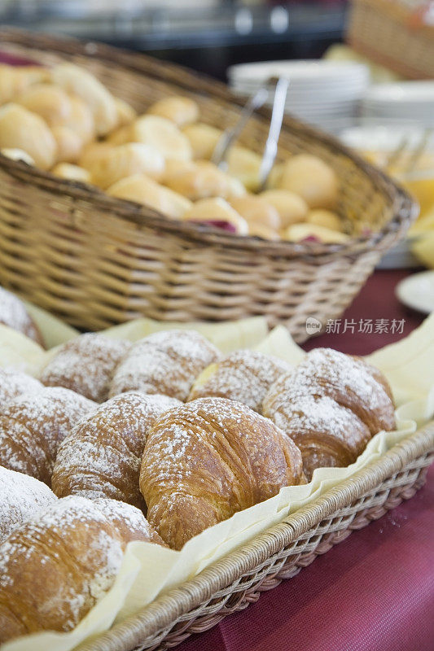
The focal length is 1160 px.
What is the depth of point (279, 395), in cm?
81.8
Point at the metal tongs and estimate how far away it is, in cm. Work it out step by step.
Location: (271, 133)
Edge pixels: (225, 169), (284, 77)
Apparent size = sqrt((284 - 225)**2 + (169 - 77)**2) = 109 px
Actual size ~ 12.7 cm
Depth = focal length * actual size / apparent size = 1160 * 12.7 / 109 = 135.2 cm
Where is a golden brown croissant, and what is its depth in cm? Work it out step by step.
Location: (212, 466)
Edge pixels: (145, 497), (283, 434)
Apparent size = sqrt((283 - 145)**2 + (497 - 434)**2) = 152 px
Actual size ~ 9.6 cm
Depth = focal length * actual size / apparent size = 1160 * 9.6 / 152 = 73.3 cm
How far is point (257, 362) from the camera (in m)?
0.866
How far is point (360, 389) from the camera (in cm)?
82.1
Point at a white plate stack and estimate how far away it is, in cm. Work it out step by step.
Location: (309, 88)
Edge pixels: (228, 73), (360, 98)
Apparent size = sqrt((360 - 228)**2 + (98 - 73)**2) = 134 px
Actual size ~ 19.3 cm
Depth = focal length * actual size / apparent size = 1160 * 19.3 / 134 = 167.1 cm
